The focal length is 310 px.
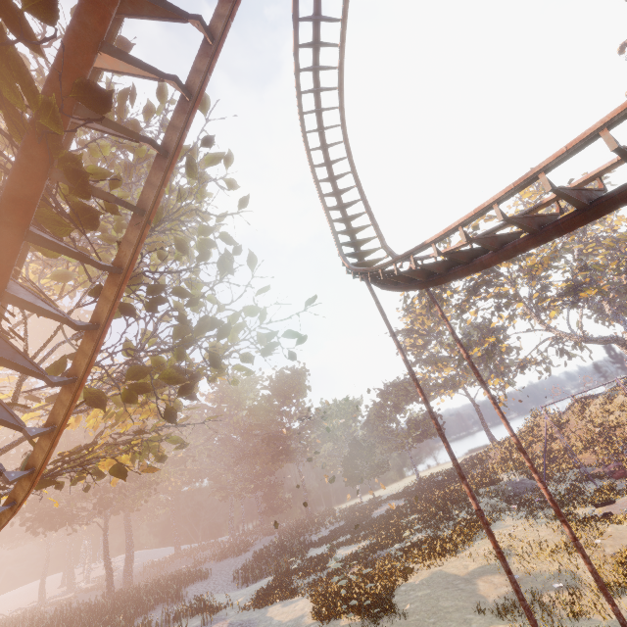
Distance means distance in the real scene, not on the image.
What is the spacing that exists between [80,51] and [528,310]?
4680 cm

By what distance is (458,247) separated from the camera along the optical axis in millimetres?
9852

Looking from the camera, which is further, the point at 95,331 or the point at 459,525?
the point at 459,525

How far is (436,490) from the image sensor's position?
36.8 meters

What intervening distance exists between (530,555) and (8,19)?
2281 centimetres

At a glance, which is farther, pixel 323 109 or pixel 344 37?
pixel 323 109

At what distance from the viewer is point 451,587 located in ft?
47.1

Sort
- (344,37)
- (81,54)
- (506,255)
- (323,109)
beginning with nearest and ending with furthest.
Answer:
(81,54) → (506,255) → (344,37) → (323,109)

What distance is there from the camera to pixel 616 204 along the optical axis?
5508 mm

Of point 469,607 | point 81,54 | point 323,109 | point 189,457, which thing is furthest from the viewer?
point 189,457

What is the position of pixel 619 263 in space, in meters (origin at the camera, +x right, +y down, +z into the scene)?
(31.74, -5.23, 32.50)

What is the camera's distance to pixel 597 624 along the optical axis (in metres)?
9.08

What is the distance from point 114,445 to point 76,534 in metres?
76.9

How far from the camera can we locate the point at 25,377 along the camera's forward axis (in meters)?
5.83

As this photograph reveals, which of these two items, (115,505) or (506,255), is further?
(115,505)

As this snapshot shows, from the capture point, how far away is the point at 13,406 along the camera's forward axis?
5.83m

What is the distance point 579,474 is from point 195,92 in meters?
38.0

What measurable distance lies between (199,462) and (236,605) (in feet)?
170

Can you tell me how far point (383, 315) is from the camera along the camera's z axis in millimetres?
10992

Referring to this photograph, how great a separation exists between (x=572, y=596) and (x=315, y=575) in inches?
686

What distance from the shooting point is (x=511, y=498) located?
92.5 feet

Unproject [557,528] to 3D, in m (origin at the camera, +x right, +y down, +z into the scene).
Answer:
(12.43, 10.93, 15.94)

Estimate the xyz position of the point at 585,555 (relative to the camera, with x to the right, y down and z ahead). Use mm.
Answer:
(6893, 6148, 7949)
